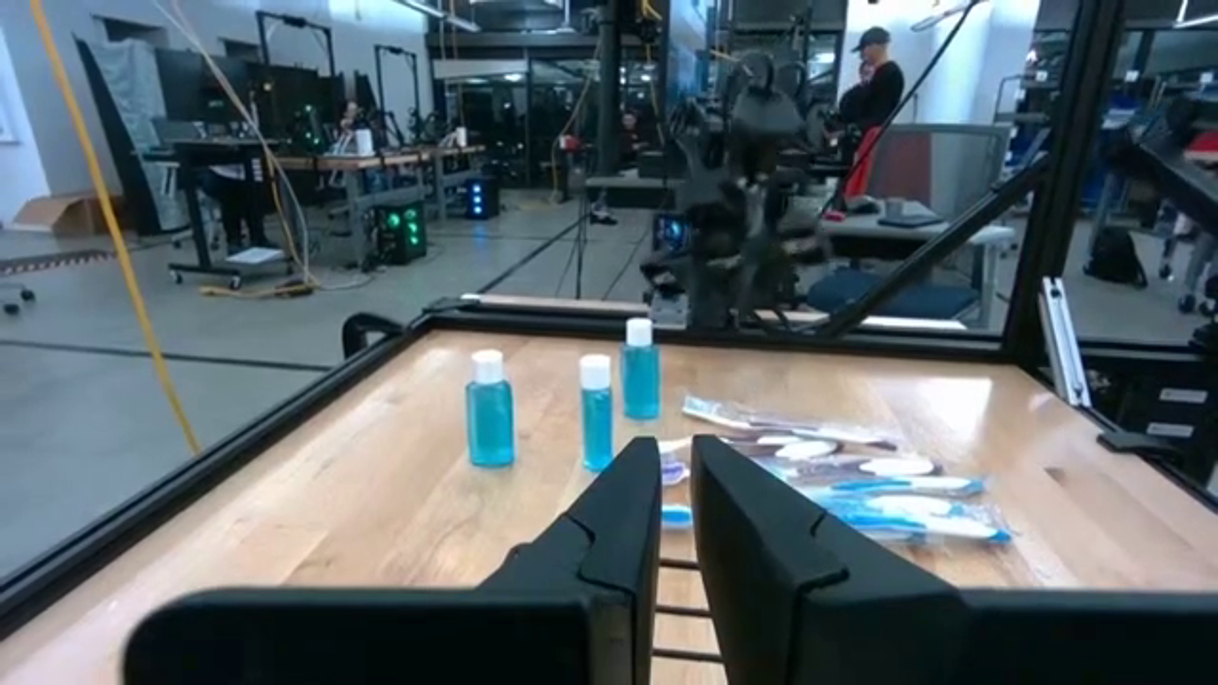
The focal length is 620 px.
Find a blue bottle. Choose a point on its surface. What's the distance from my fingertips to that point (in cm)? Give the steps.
Where the fingertips would meet: pixel (671, 456), depth ≈ 11.0 cm
Blue bottle: pixel (488, 392), depth ≈ 46.4 cm
Ahead = object depth − fingertip depth = 46.4 − 11.0 = 35.4 cm
Right of the fingertips ≈ -10.5 cm
Down from the fingertips ≈ 1.4 cm
Total distance = √(ahead² + right² + down²) = √(35.4² + (-10.5)² + 1.4²) = 37.0 cm
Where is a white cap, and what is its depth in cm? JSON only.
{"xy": [594, 362], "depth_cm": 45.4}
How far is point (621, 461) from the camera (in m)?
0.095
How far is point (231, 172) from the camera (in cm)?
455.3
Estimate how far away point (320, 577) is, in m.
0.361
